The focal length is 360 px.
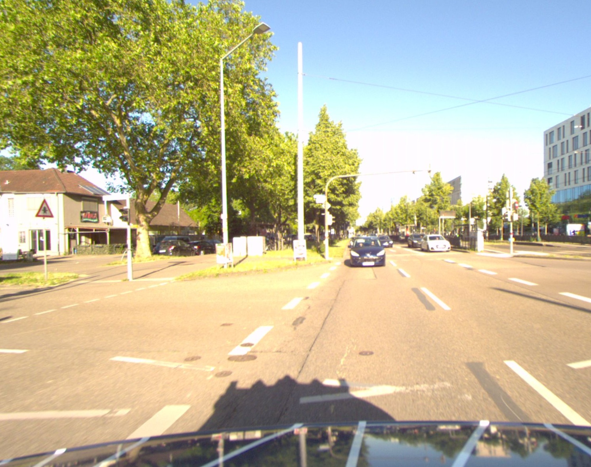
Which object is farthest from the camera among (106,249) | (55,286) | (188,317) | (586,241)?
(106,249)

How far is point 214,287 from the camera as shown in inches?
522

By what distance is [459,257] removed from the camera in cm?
2105

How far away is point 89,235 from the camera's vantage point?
45570 mm

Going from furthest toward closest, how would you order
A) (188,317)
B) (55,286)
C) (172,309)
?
(55,286) > (172,309) > (188,317)

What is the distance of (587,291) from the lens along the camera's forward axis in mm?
8262

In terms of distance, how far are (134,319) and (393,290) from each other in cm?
638

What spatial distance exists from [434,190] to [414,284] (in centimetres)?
2964

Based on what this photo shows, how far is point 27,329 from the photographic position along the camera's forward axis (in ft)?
27.2

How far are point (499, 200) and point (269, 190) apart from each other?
1387 inches

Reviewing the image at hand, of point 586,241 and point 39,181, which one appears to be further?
point 39,181

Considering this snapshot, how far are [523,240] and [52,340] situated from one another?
4191 cm

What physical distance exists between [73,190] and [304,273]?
36.3 m

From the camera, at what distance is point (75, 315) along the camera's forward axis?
946cm

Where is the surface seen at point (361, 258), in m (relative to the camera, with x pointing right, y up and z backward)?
(3.26, -1.17, -16.62)

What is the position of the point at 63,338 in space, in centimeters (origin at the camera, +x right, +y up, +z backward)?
(-397, -188, -731)

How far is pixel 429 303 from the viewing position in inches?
312

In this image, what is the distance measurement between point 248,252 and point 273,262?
20.8 ft

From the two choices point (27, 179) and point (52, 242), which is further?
point (27, 179)

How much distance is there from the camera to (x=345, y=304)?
28.2 feet

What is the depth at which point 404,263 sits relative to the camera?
18273 millimetres

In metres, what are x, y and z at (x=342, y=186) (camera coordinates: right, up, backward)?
(4.17, 3.81, -29.45)

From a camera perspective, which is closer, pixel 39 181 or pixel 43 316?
pixel 43 316
